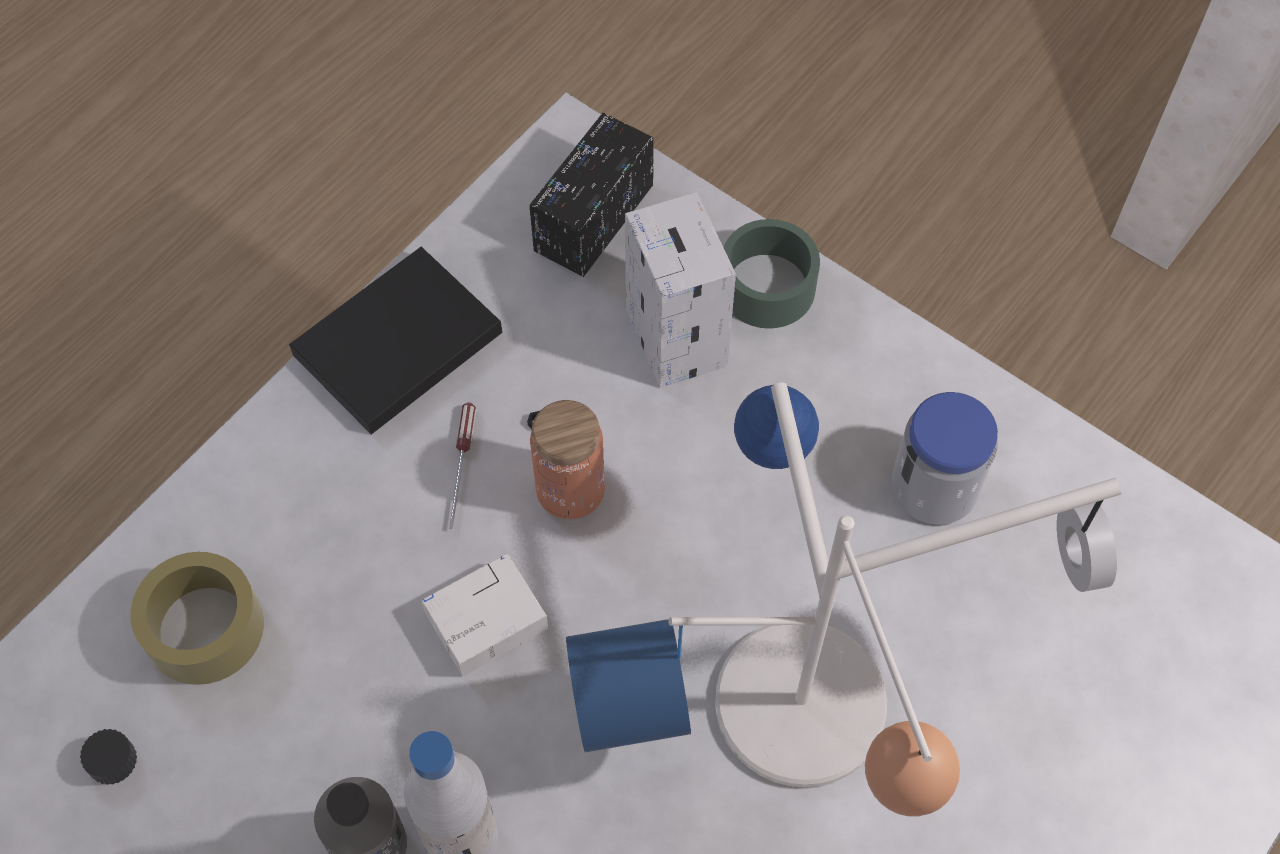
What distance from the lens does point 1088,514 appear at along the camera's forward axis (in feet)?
3.966

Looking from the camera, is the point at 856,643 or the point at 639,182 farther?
the point at 639,182

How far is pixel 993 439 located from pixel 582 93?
1.484 metres

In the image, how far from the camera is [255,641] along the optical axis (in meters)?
1.450

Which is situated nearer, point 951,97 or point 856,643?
point 856,643

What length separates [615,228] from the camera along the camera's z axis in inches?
65.12

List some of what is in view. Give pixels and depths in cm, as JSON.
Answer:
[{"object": "screwdriver", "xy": [463, 445], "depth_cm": 154.0}]

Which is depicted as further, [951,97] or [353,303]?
[951,97]

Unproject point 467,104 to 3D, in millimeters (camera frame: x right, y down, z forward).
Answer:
(-278, -521, 2740)

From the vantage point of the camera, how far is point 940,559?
4.922ft

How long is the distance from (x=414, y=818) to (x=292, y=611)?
29.3cm

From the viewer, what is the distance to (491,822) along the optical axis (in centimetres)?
132.3

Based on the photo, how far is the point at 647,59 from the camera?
109.63 inches

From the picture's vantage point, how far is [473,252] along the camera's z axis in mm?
1655

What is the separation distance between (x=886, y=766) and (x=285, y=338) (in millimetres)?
1702

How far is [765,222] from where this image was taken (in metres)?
1.613

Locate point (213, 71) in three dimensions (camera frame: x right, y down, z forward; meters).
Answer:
(-0.697, -0.581, 2.772)

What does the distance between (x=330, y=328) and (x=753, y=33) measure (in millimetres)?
1428
